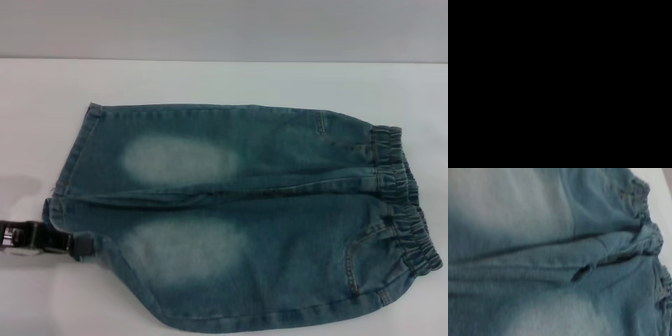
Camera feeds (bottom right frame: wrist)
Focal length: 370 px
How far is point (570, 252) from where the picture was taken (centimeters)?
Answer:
That's 28.0 cm.
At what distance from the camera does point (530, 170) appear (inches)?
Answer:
Estimated at 13.7 in.
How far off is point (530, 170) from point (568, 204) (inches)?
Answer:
Around 2.0 in, point to point.
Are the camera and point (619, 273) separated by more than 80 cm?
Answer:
nope
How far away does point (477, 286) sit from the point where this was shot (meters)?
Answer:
Maybe 0.205 m.
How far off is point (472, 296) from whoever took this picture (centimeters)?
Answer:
23.1 cm, roughly.
